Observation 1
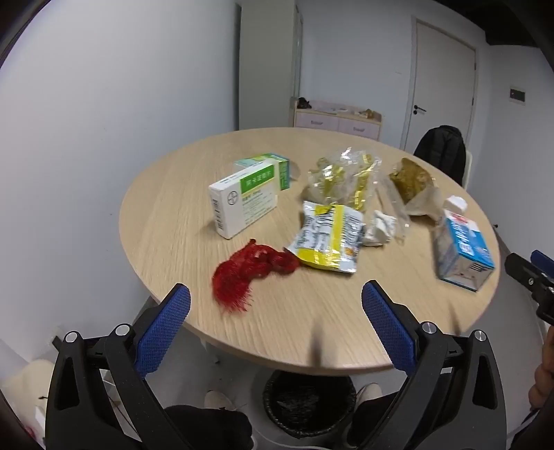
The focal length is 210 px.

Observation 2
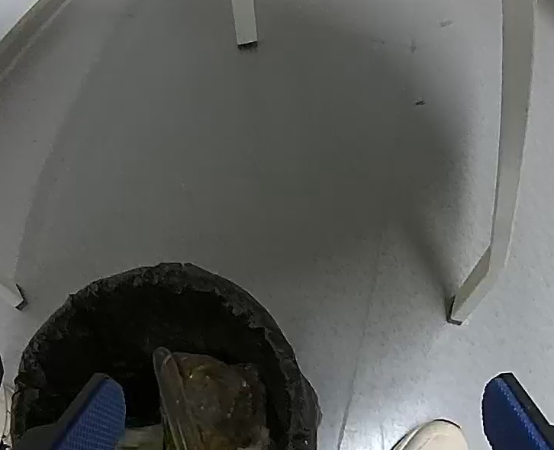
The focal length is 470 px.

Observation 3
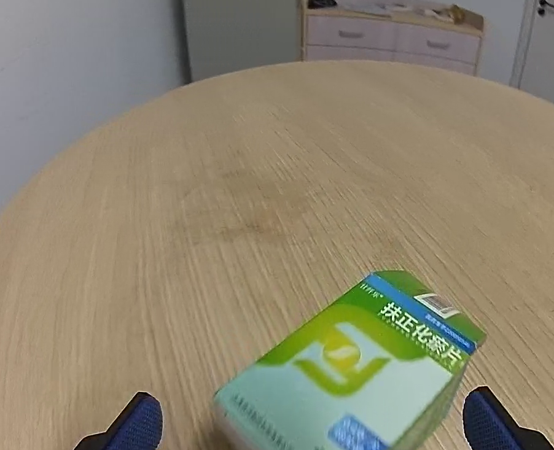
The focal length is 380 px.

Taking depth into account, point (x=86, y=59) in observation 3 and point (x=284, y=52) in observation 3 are 667 mm apart.
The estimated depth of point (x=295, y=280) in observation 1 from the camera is 188 mm.
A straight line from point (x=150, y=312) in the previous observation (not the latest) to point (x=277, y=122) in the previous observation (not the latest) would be 472 mm long.
